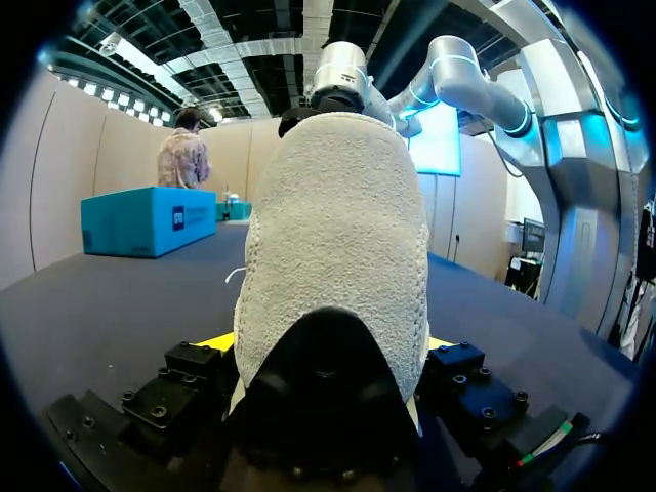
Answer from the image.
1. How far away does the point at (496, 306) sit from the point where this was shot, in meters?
The point at (496, 306) sits about 0.209 m away.
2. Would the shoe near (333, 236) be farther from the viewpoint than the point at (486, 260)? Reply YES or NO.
NO
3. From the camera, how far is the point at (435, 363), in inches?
About 2.7 in.
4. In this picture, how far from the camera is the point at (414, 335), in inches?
Maybe 2.4 in.
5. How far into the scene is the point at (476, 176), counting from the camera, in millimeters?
Approximately 1989 mm.
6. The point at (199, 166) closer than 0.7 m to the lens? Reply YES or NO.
NO
